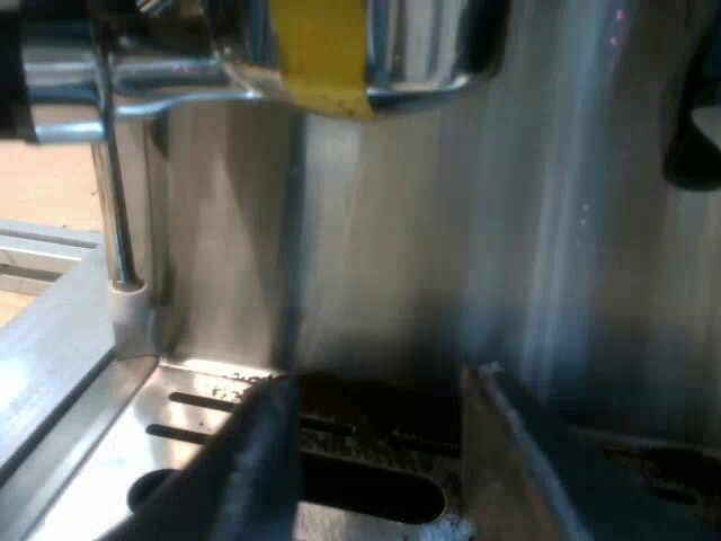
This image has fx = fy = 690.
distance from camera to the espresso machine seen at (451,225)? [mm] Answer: 208 millimetres or so.
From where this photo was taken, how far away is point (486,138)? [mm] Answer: Point (486,138) sits about 195 millimetres away.
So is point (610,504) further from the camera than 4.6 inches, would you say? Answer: no
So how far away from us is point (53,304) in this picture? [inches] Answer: Approximately 11.9 inches.
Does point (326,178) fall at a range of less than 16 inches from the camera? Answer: yes
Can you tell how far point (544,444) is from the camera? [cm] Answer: It's about 9.1 centimetres away.
